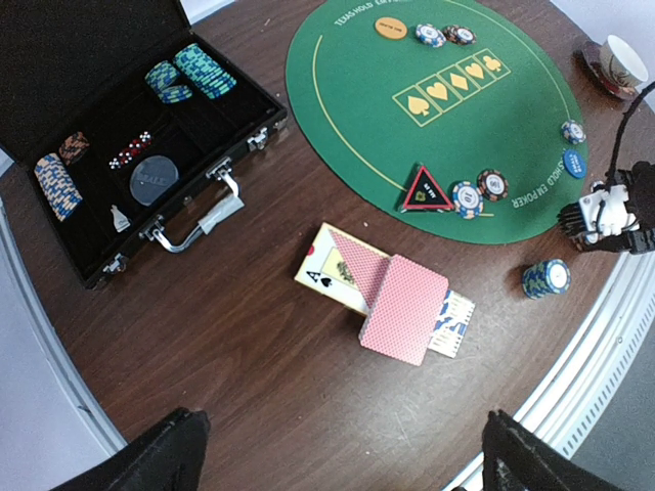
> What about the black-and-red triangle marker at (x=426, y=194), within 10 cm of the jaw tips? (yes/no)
No.
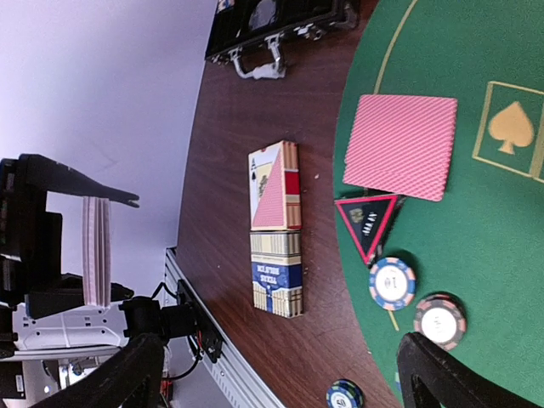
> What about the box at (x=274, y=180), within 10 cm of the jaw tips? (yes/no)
No.
